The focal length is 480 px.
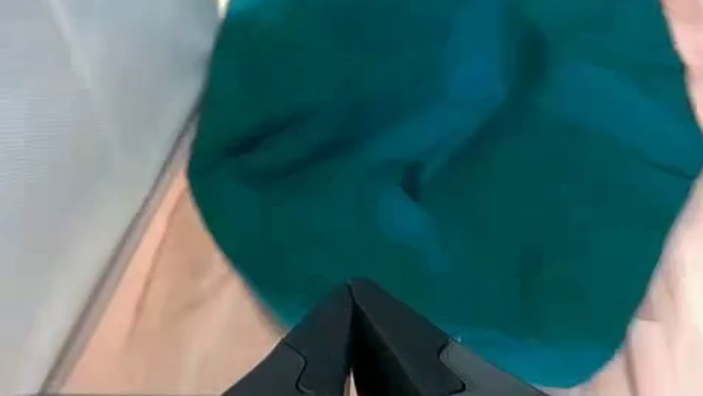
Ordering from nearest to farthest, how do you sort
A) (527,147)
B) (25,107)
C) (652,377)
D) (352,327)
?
(352,327) → (25,107) → (652,377) → (527,147)

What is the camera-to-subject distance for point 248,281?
0.257 meters

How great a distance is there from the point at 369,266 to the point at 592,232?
129mm

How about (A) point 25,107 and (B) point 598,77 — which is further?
(B) point 598,77

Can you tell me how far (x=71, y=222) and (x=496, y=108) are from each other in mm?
269

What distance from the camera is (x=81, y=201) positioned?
8.41 inches

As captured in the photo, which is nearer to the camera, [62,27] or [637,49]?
[62,27]

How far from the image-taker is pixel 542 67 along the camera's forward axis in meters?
0.362

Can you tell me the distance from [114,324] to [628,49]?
40.1cm

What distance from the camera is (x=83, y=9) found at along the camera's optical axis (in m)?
0.185

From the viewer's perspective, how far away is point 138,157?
0.260 metres

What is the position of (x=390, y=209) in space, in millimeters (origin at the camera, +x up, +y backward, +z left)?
(-7, -287, -22)

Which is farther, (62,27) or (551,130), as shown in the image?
(551,130)

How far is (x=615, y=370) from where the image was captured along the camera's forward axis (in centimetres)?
23.8

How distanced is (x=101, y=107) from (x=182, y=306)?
10.9cm

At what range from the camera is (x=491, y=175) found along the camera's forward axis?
304 millimetres

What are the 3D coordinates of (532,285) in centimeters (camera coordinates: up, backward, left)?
(-4.7, -26.2, -9.6)

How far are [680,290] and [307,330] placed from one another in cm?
26.2

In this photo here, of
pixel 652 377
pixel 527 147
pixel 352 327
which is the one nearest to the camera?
pixel 352 327

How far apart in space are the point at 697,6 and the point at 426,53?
245 millimetres

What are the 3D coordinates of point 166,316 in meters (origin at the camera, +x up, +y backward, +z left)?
(-0.063, -0.243, 0.098)

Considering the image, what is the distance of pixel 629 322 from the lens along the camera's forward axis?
252mm

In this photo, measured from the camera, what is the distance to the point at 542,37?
383mm
